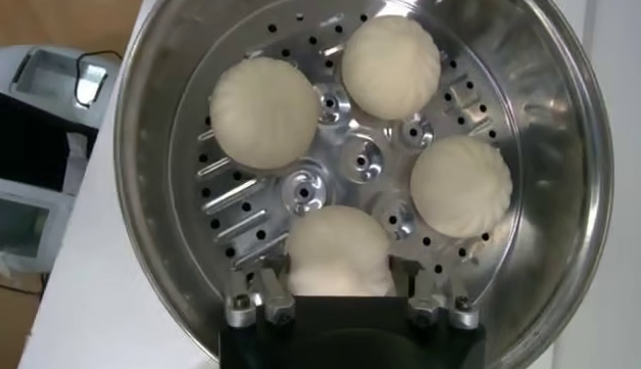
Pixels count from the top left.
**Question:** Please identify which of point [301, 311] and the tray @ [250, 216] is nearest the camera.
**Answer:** point [301, 311]

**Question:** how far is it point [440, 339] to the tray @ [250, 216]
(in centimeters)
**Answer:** 15.6

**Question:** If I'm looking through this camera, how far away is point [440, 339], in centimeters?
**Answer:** 13.4

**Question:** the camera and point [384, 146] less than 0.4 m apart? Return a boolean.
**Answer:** true

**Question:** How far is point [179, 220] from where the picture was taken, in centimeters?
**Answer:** 22.6

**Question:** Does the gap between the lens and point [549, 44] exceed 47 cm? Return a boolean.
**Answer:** false

